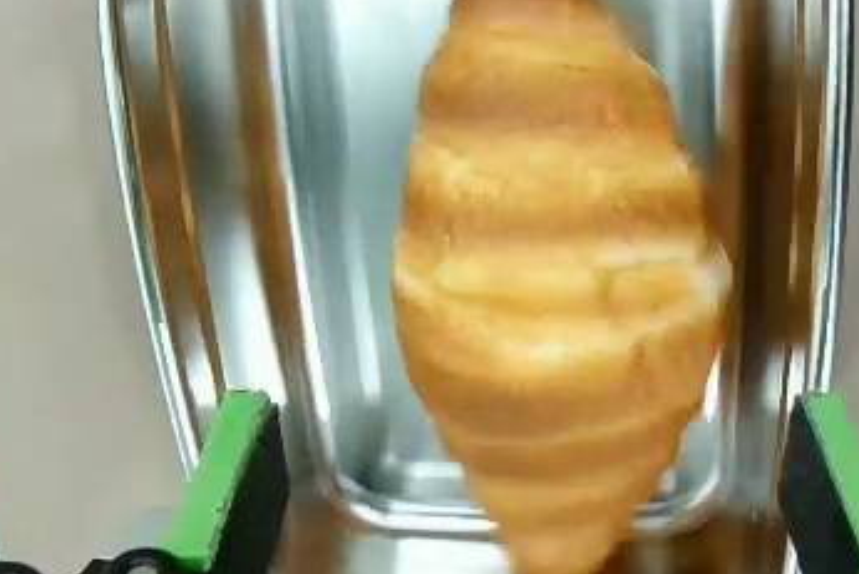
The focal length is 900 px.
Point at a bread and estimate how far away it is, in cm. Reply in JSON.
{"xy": [557, 269], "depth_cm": 16.0}
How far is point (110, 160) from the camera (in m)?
0.214
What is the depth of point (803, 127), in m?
0.155
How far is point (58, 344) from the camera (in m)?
0.232
